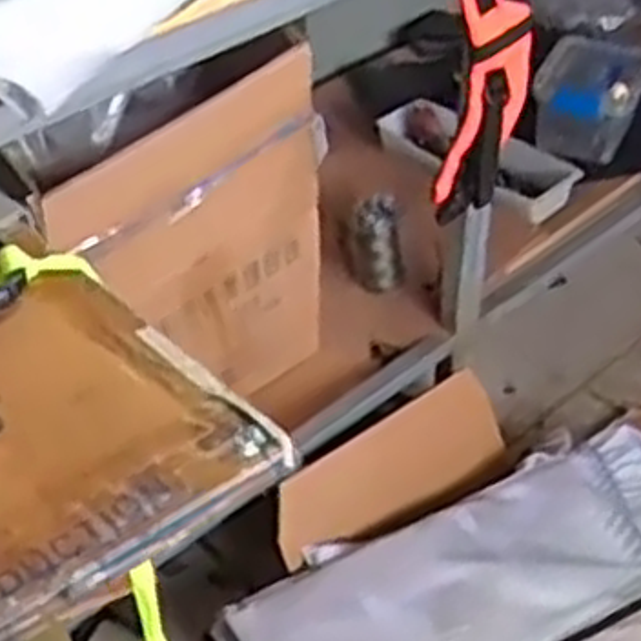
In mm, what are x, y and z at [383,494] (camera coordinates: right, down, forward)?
(74, 206, 1452)

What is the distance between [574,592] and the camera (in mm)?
1345

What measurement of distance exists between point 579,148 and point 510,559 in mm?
711

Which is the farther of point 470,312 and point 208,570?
point 470,312

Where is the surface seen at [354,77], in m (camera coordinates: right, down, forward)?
(0.056, -0.406, 2.057)

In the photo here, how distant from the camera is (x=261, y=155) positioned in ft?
4.091

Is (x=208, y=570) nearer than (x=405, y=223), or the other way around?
(x=208, y=570)

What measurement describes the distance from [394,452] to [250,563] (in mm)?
218

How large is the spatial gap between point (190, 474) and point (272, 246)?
0.850 metres

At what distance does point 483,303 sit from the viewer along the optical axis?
156.4 cm

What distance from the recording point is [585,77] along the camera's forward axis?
182.0cm

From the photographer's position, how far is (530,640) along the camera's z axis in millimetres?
1296

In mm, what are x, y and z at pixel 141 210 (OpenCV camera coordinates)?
(-172, -106, 1174)

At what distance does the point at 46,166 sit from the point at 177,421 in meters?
0.683

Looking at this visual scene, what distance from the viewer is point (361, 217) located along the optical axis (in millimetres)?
1556

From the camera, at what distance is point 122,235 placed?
1.172m

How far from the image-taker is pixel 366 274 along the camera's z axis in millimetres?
1582

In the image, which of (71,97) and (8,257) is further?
(71,97)

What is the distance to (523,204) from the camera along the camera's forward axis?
1.682m

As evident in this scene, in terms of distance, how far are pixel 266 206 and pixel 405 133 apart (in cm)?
56.6

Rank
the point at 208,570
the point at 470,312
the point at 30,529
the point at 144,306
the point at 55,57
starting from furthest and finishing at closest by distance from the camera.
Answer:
the point at 470,312 > the point at 208,570 > the point at 144,306 > the point at 55,57 > the point at 30,529

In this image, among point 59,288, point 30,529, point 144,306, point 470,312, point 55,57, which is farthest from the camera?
point 470,312

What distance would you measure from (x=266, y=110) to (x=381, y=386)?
0.453 meters
